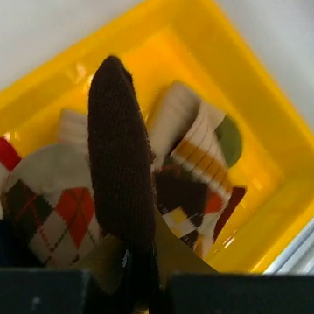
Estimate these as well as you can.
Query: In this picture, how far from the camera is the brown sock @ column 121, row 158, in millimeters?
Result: 89 mm
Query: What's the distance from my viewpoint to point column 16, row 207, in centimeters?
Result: 24.9 cm
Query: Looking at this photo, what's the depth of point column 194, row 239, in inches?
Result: 11.6 in
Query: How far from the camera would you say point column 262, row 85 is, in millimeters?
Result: 331 mm
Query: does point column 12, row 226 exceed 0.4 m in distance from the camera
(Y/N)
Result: N
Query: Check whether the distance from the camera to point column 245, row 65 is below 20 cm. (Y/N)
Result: N
